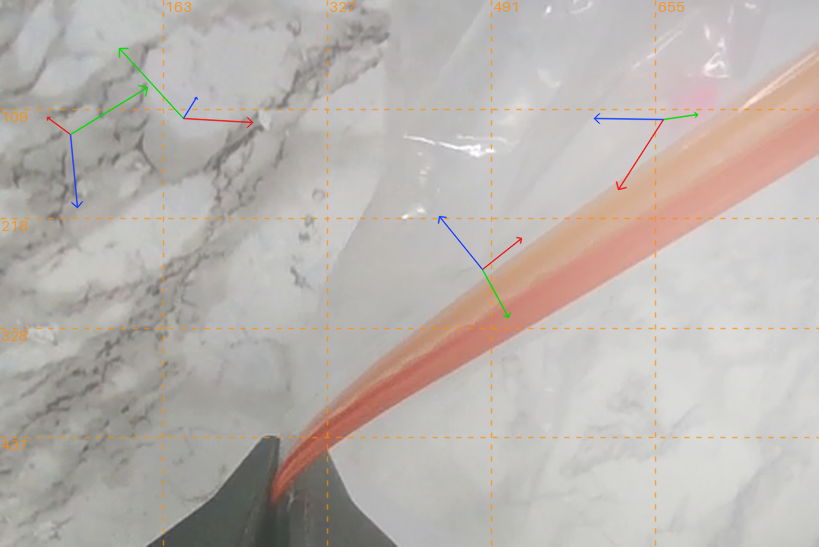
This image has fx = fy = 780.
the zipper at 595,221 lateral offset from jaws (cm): 4 to the right
